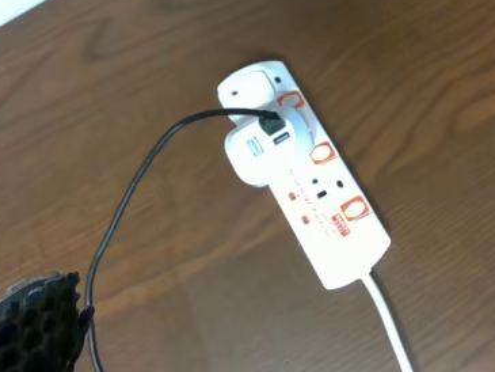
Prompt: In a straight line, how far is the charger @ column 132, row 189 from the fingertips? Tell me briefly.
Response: Approximately 35 centimeters.

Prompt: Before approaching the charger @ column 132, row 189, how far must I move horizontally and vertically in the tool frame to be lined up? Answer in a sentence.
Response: It's 14 centimeters left and 15 centimeters down in the gripper's frame.

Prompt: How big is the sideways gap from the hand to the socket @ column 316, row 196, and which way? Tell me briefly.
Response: Probably 3 centimeters right.

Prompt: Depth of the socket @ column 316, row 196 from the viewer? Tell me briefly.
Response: About 37 centimeters from the camera.

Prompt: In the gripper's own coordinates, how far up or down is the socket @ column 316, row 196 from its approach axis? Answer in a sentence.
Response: The gripper's vertical error to the socket @ column 316, row 196, expressed in its own frame, is 13 centimeters down.

